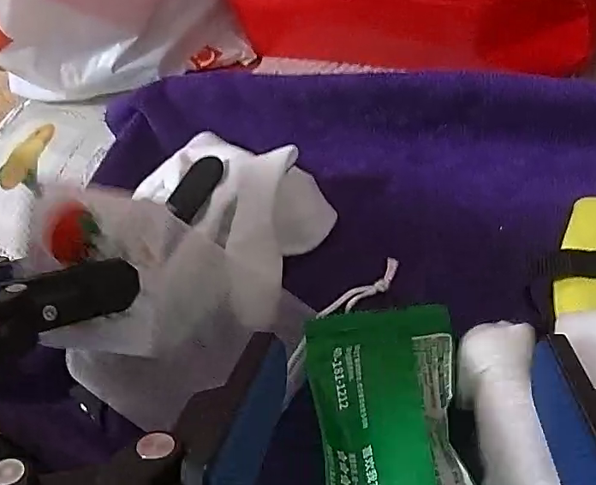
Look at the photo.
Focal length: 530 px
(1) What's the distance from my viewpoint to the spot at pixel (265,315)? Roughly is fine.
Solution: It's roughly 20 cm from the lens.
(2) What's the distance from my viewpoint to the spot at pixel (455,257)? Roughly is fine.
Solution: It's roughly 20 cm from the lens.
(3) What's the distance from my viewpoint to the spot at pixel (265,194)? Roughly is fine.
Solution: It's roughly 21 cm from the lens.
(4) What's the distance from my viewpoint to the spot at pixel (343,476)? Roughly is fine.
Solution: It's roughly 15 cm from the lens.
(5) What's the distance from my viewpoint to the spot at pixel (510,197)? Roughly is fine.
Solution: It's roughly 21 cm from the lens.
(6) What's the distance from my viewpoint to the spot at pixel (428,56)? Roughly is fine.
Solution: It's roughly 26 cm from the lens.
